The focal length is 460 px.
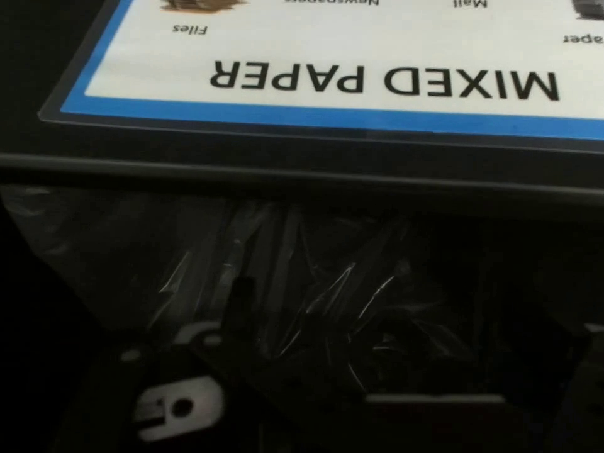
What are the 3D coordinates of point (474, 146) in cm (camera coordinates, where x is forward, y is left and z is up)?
(17.9, -6.6, 3.1)

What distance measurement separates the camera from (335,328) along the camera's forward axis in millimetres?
527

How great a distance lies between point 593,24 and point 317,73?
131 mm

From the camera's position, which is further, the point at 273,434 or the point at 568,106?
the point at 568,106

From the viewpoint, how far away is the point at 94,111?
0.19 m

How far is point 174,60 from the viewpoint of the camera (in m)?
0.21

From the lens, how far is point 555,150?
17.6 centimetres

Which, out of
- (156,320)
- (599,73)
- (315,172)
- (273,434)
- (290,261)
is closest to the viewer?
(273,434)

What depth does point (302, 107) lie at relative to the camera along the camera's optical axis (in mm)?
192

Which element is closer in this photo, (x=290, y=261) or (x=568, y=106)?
(x=568, y=106)

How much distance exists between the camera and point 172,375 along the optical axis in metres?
0.11

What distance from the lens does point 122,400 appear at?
91 mm

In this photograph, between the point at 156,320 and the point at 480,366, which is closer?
the point at 156,320

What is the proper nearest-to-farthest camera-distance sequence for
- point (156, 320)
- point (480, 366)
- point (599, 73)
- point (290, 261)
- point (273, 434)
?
point (273, 434), point (599, 73), point (156, 320), point (480, 366), point (290, 261)

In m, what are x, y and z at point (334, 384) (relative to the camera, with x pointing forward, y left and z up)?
(0.501, -0.035, -0.172)

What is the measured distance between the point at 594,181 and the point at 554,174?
0.045 ft

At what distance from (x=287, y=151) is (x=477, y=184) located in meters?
0.07

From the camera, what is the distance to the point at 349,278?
55.2 cm

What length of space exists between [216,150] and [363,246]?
0.41 metres

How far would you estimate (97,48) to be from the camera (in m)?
0.22

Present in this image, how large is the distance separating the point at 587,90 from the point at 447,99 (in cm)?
5.7

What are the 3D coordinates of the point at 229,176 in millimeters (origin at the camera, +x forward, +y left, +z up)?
(178, 28, 19)

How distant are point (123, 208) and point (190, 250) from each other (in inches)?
5.70
